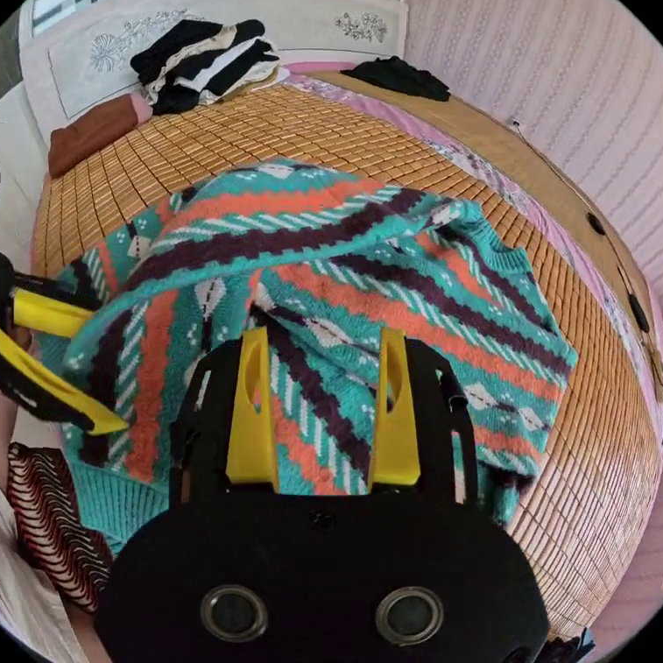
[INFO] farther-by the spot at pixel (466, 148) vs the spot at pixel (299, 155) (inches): 7
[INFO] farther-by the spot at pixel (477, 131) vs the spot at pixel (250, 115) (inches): 9
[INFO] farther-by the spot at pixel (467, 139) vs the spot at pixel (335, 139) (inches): 7
